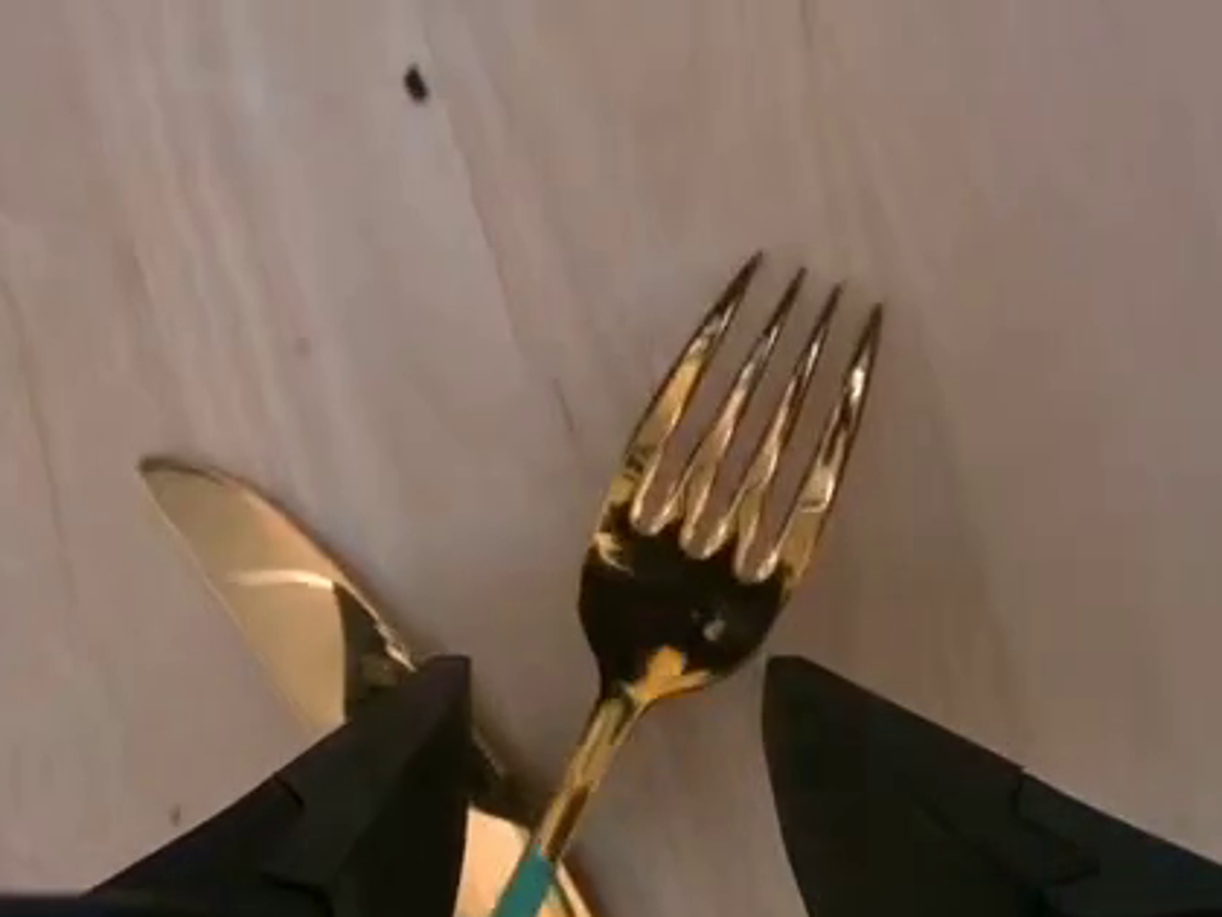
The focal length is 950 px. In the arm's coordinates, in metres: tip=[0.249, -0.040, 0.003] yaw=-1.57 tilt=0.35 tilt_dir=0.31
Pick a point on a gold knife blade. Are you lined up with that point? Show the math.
Gold knife blade: pixel (277, 572)
Spot straight below the gripper: (636, 690)
Error right in the image ≈ -0.048 m
Error up in the image ≈ 0.014 m
Image right, in the arm's axes = (cos(yaw), sin(yaw)) = (cos(-1.57), sin(-1.57)) = (0.001, -1.000)
Image up, in the arm's axes = (-sin(yaw), cos(yaw)) = (1.000, 0.001)
Move = error right · image right + error up · image up = -0.048 · (0.001, -1.000) + 0.014 · (1.000, 0.001) = (0.014, 0.048) m
Goal = tip + move = (0.249, -0.040) + (0.014, 0.048) = (0.263, 0.008) m
Distance to move = √(0.014² + 0.048²) = 0.050 m
Lined up (within 0.02 m)? 0.050 ≥ 0.02, so no
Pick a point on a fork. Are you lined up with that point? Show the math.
Fork: pixel (676, 604)
Spot straight below the gripper: (636, 690)
Error right in the image ≈ 0.005 m
Error up in the image ≈ 0.010 m
Image right, in the arm's axes = (cos(yaw), sin(yaw)) = (cos(-1.57), sin(-1.57)) = (0.001, -1.000)
Image up, in the arm's axes = (-sin(yaw), cos(yaw)) = (1.000, 0.001)
Move = error right · image right + error up · image up = 0.005 · (0.001, -1.000) + 0.010 · (1.000, 0.001) = (0.010, -0.005) m
Goal = tip + move = (0.249, -0.040) + (0.010, -0.005) = (0.259, -0.045) m
Distance to move = √(0.010² + (-0.005)²) = 0.011 m
Lined up (within 0.02 m)? 0.011 < 0.02, so yes
